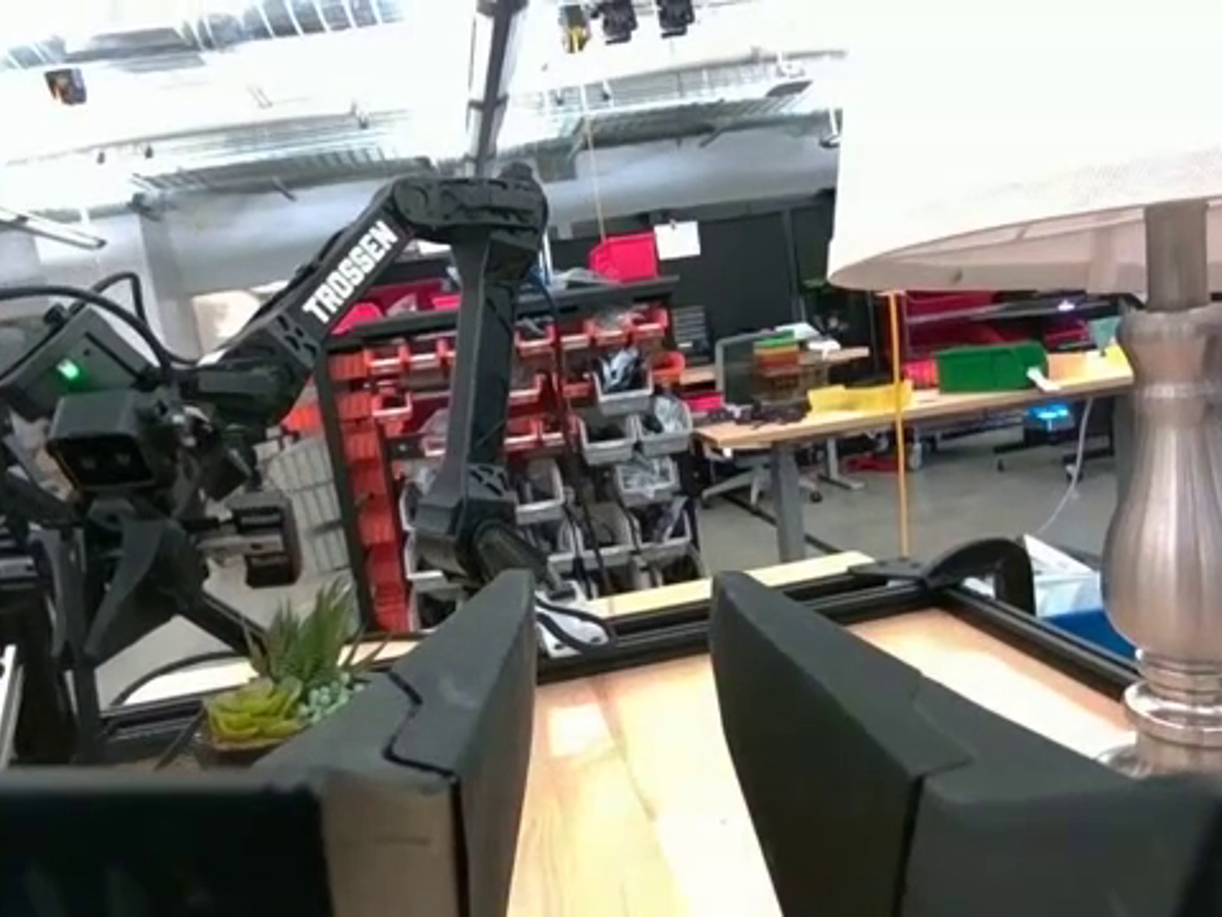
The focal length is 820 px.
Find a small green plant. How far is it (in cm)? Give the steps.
Location: (309, 673)
Endpoints: (218, 748), (352, 615)
Size in pixels = sqrt((352 - 218)**2 + (748 - 615)**2) = 189 px
Real size ~ 11.7 cm
Depth = focal length * real size / size in pixels = 820 * 11.7 / 189 = 50.8 cm
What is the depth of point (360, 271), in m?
0.598
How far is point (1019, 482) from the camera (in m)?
3.940
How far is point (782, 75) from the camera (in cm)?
491.6
